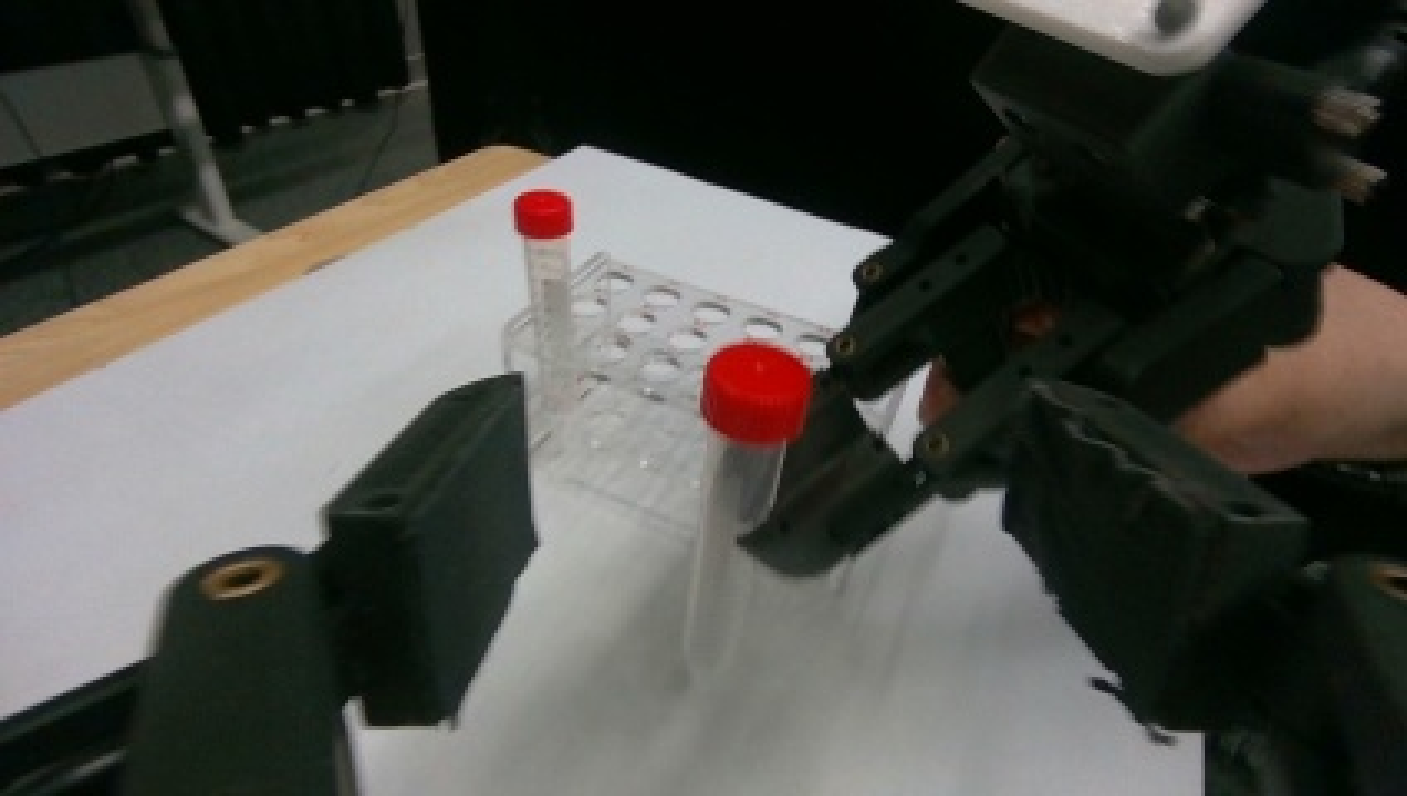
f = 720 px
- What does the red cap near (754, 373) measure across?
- 0.020 m.
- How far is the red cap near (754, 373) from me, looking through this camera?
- 0.141 m.
